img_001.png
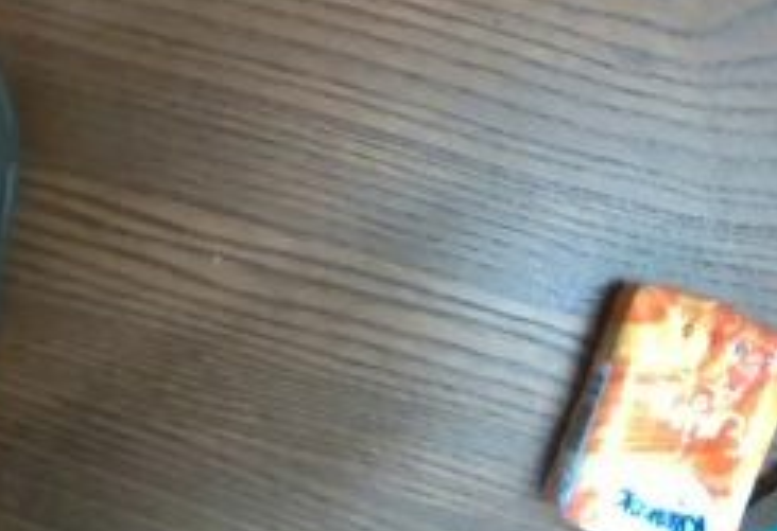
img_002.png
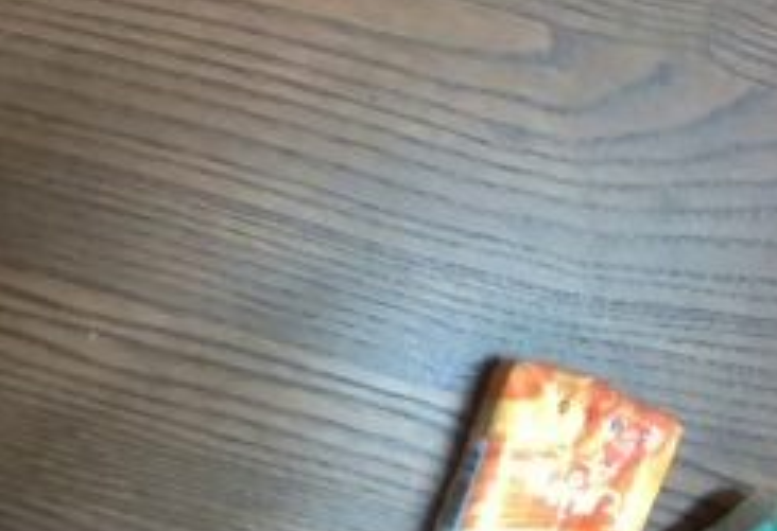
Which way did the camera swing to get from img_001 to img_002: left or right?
right
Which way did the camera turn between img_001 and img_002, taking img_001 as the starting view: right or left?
right
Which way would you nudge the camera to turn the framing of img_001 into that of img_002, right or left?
right
